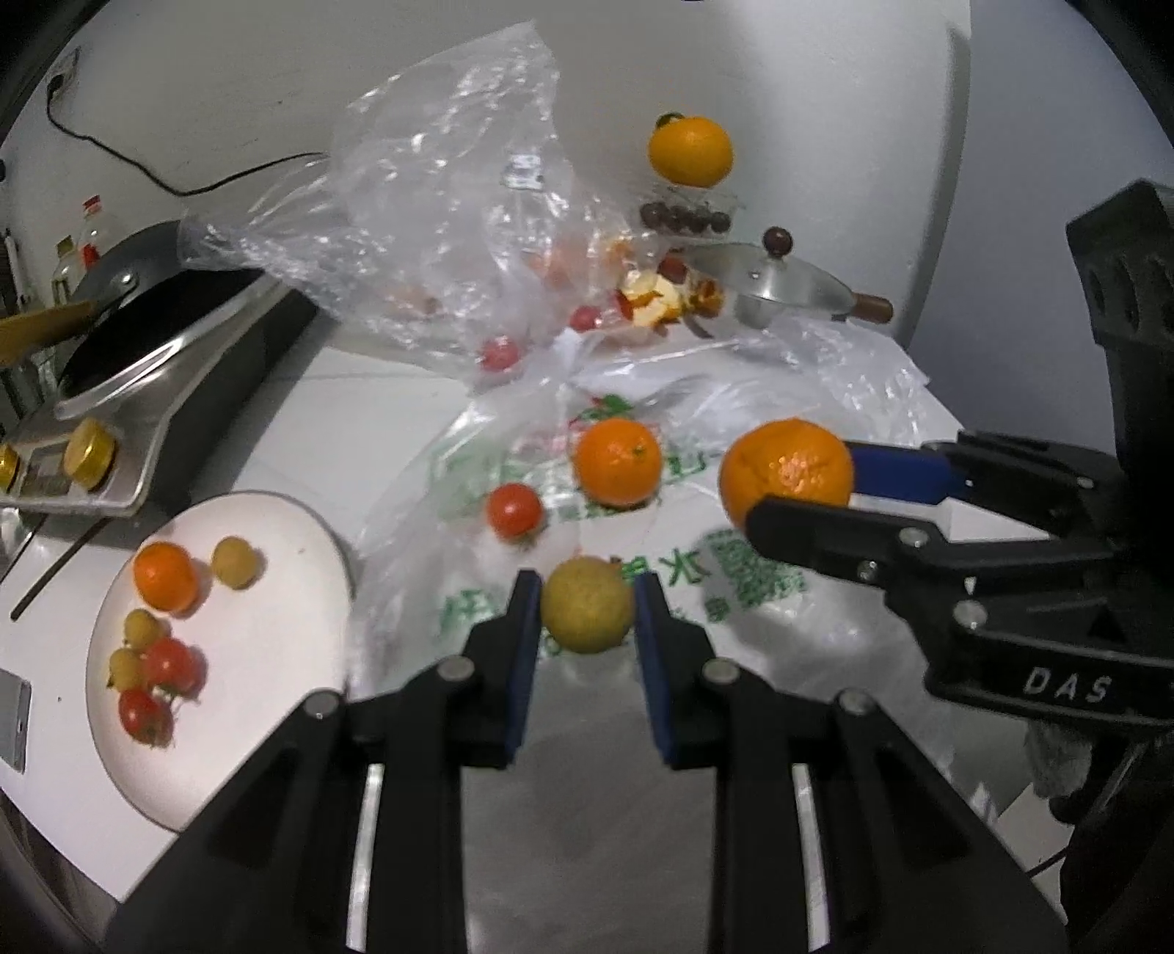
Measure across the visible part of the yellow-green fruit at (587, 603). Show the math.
Actual size ≈ 2.6 cm
Opposite edges: (587, 555), (587, 654)
Size in the image = 654 - 555 = 99 px
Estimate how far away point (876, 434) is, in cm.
21.1
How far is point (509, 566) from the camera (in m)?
0.207
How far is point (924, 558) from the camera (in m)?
0.072
